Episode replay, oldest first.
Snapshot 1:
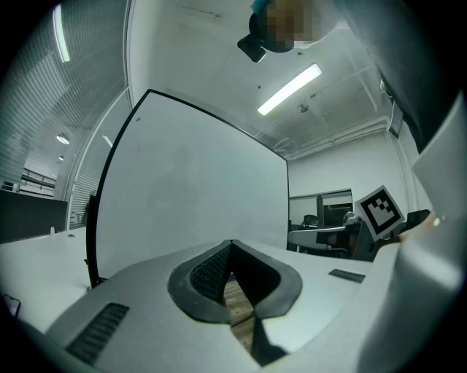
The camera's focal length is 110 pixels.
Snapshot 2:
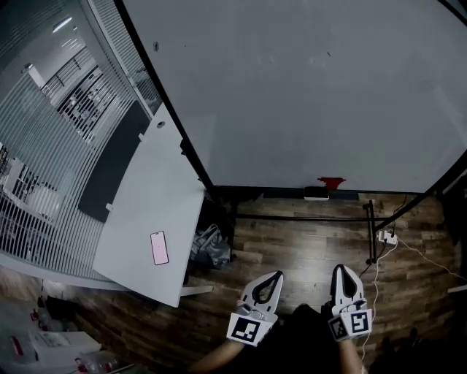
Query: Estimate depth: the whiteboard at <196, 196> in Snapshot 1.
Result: 0.43 metres
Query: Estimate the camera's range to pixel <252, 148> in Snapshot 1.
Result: 0.70 metres
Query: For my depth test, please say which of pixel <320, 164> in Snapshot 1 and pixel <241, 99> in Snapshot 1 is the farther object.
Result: pixel <320, 164> in Snapshot 1
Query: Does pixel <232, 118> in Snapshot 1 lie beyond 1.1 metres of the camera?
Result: yes
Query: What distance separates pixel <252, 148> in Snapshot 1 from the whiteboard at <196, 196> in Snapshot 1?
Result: 0.48 metres
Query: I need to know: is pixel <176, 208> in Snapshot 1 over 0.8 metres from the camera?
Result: no
